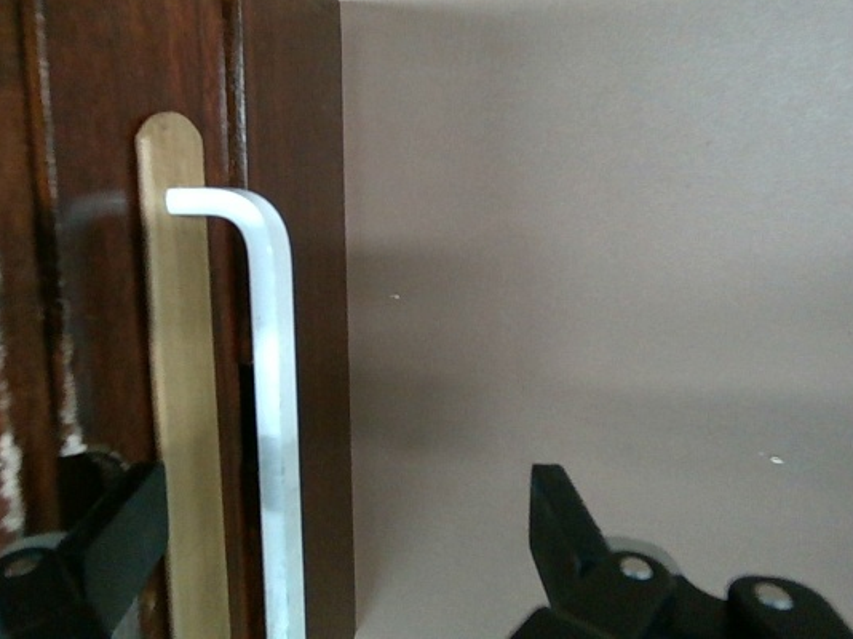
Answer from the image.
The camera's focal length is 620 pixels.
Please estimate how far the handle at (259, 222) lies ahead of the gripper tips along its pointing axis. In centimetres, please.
0.7 cm.
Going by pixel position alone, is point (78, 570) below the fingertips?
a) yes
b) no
a
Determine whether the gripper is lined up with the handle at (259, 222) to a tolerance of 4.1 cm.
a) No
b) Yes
a
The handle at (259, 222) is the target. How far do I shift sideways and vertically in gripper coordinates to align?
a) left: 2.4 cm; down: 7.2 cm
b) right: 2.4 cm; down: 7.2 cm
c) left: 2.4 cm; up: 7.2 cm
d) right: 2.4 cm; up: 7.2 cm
c
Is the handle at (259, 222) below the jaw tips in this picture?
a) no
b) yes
a
